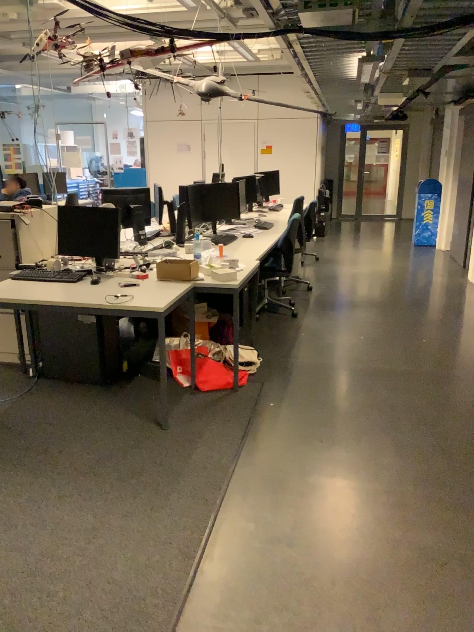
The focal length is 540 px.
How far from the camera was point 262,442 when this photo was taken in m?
2.96

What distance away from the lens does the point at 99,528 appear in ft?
7.46

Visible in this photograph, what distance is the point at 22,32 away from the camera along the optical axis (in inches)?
157

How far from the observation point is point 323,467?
8.90 ft

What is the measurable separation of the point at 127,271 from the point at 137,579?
214cm

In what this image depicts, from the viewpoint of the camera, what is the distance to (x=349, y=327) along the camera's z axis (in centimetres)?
488

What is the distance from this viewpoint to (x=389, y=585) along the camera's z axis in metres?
1.98

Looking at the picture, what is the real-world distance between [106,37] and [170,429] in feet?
7.92

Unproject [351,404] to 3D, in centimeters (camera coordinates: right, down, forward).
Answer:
(72, 55, 341)

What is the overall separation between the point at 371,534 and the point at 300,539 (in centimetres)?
30

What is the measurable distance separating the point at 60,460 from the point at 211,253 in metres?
1.95

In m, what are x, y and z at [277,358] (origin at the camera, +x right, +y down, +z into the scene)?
(0.31, 0.33, 4.18)

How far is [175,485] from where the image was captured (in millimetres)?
2576

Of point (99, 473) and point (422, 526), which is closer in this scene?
point (422, 526)

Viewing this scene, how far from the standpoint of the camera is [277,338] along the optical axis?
4.63 meters

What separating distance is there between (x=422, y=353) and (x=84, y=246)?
2677 mm

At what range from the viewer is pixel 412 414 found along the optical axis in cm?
326

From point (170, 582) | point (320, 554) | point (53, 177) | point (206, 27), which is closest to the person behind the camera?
point (170, 582)

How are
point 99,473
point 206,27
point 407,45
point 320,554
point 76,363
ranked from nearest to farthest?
point 320,554 < point 99,473 < point 206,27 < point 407,45 < point 76,363

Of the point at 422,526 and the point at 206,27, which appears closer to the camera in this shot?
the point at 422,526

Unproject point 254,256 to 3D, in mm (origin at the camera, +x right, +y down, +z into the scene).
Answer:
(141, -474, 4329)

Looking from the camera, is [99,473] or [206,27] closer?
[99,473]

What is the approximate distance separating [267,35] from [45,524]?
2.66m
